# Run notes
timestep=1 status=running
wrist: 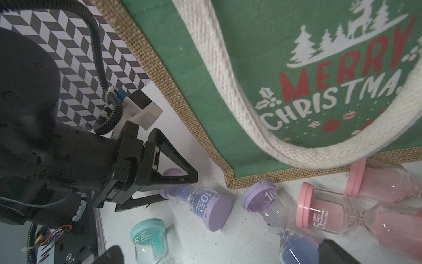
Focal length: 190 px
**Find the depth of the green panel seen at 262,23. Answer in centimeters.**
About 11.0 cm

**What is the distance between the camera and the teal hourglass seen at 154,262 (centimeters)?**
About 22.2 cm

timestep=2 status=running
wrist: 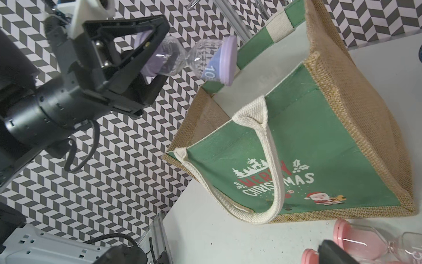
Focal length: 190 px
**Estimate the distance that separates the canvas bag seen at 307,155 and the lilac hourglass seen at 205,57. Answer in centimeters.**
About 15.5 cm

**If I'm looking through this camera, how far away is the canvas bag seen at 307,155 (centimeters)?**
About 21.6 cm

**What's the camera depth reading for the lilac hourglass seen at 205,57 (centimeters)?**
About 22.7 cm

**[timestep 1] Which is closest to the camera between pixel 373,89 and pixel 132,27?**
Pixel 132,27

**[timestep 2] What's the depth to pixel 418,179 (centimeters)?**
About 25.1 cm

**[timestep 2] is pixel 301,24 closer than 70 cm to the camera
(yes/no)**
Yes

